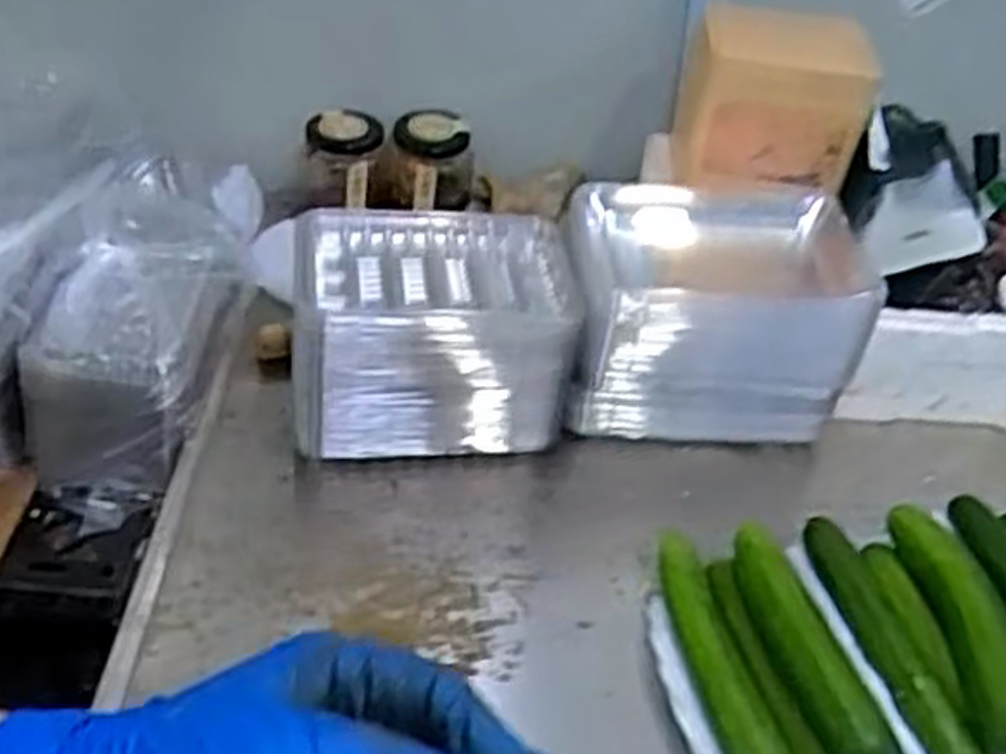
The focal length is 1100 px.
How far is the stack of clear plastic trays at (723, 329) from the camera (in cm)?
80.0
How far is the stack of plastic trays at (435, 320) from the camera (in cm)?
75.6
